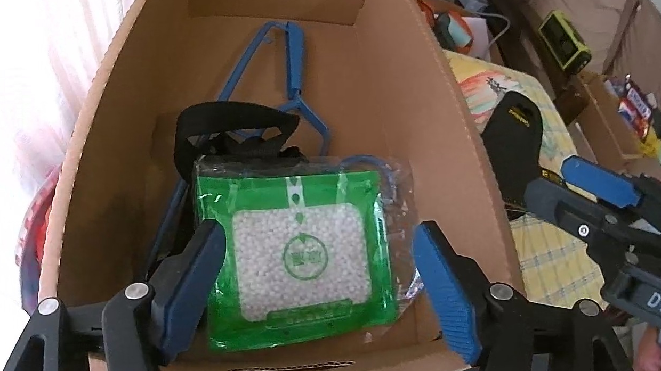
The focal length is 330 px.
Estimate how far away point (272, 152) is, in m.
0.231
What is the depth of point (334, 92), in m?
0.339
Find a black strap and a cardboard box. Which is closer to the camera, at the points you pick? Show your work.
Black strap: at (212, 120), depth ≈ 22.8 cm
Cardboard box: at (378, 81), depth ≈ 33.5 cm
Depths: 22.8 < 33.5
Closer to the camera: black strap
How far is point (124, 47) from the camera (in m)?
0.185
